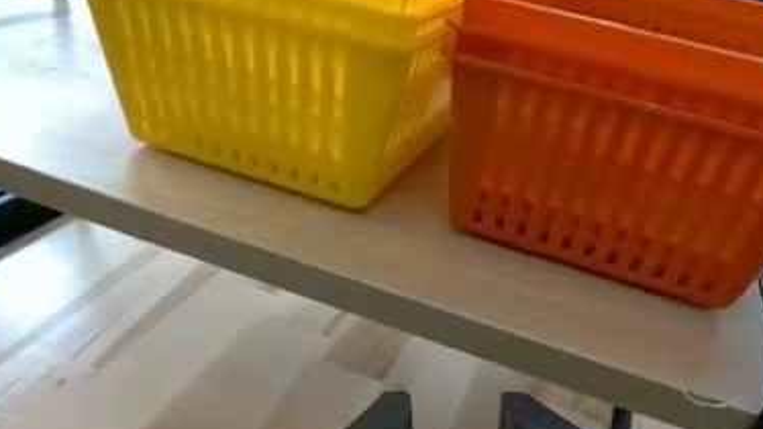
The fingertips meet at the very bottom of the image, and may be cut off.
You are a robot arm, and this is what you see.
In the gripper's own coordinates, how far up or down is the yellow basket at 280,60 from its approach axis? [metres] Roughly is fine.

Up 0.06 m.

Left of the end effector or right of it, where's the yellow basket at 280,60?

Left.

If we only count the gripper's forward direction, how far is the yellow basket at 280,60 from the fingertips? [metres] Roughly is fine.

~0.11 m.

